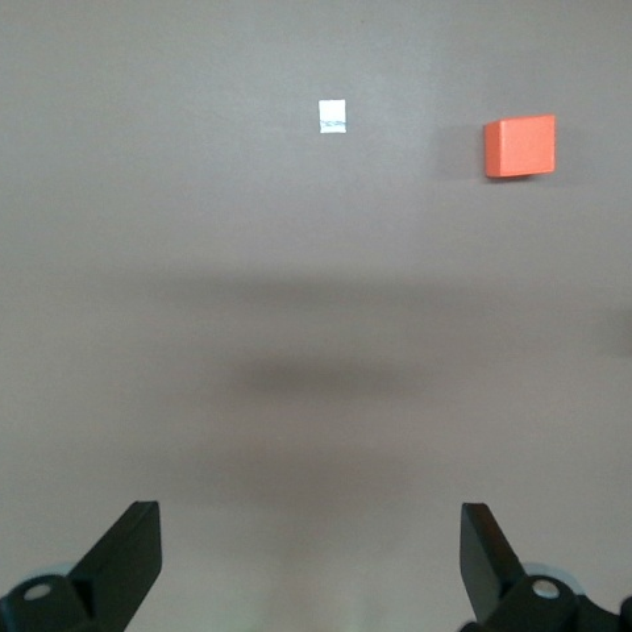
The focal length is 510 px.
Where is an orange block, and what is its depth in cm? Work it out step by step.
Location: (519, 144)
Opposite edges: (484, 149), (555, 143)
Apparent span = √((555 − 484)² + (149 − 143)²) = 71 px
Actual span ≈ 6.3 cm
Distance = focal length × actual span / apparent span = 510 × 6.3 / 71 = 45.3 cm
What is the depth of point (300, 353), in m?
0.55
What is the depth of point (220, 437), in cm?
57.1
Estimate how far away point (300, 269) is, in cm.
52.3
